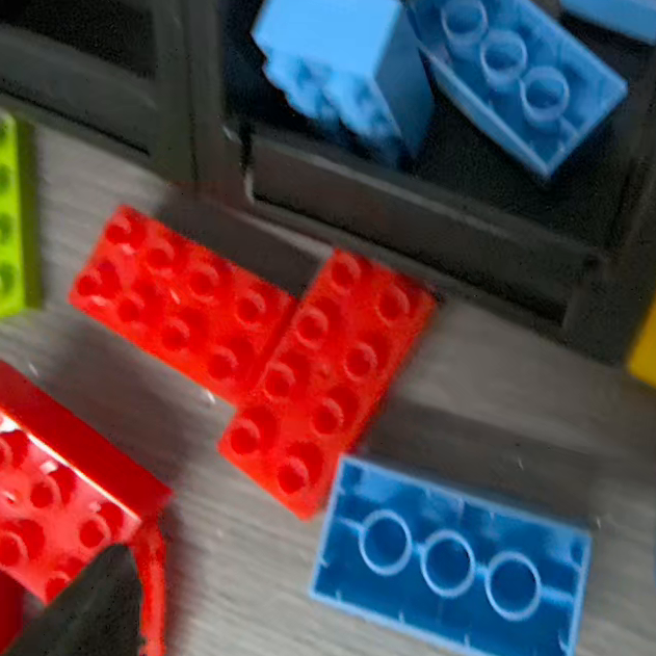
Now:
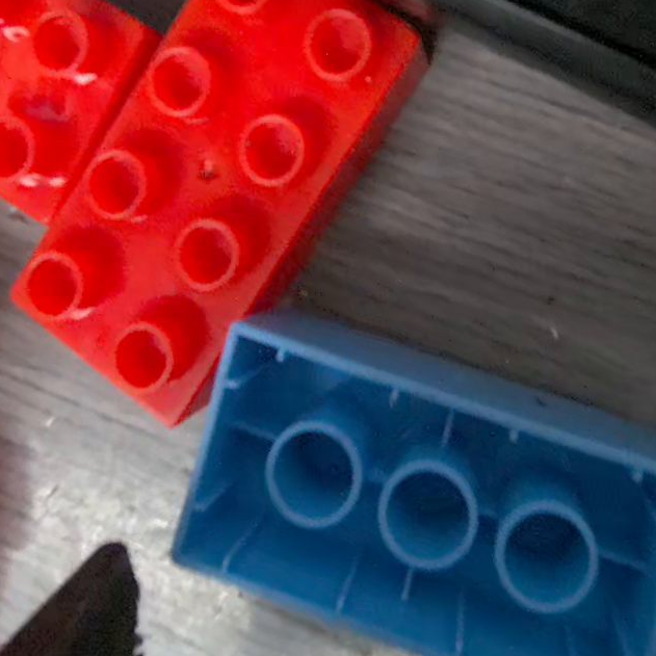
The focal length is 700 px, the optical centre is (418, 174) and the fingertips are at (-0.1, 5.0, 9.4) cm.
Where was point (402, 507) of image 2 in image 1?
[434, 561]
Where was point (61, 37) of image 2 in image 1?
[248, 304]
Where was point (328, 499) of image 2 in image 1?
[393, 558]
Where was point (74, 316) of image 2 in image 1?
[253, 455]
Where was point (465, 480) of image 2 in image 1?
[467, 543]
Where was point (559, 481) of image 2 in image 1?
[518, 541]
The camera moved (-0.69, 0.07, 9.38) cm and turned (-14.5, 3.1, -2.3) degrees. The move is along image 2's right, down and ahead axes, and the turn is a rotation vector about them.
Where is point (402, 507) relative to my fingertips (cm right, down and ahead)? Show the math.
In image 1: (434, 561)
Lens distortion: small, but non-square pixels can throw off triangulation
Estimated depth ≈ 9.5 cm
Right of the camera ≈ -0.2 cm
Down from the camera ≈ 4.2 cm
Offset = (right, down, depth) − fingertips = (-0.2, 4.2, 9.5) − (-0.1, 5.0, 9.4) = (-0.1, -0.8, 0.1) cm
Between the fingers? yes
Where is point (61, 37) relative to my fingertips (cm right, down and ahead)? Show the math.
In image 1: (248, 304)
Lens distortion: small
Without the rotation = (248, 304) rotated by (14.5, -3.1, 2.3) degrees = (208, 118)
Parallax in x = 208 − 61 = 147 px
Pixels from centre = 208 − 418 = -210 px
Depth = (focal length × move right − pixels from centre × move ahead) / parallax = (700 × (-0.69) − (-210) × 9.38) / 147 = (-483 − (-1969.8)) / 147 = 1486.8 / 147 = 10.1 cm
Right of the camera = (x − centre x) × depth / focal length = (61 − 418) × 10.1 / 700 = -5.2 cm
Down from the camera = (y − centre y) × depth / focal length = (37 − 174) × 10.1 / 700 = -2.0 cm
Offset = (right, down, depth) − fingertips = (-5.2, -2.0, 10.1) − (-0.1, 5.0, 9.4) = (-5.1, -7.0, 0.7) cm
Between the fingers? no
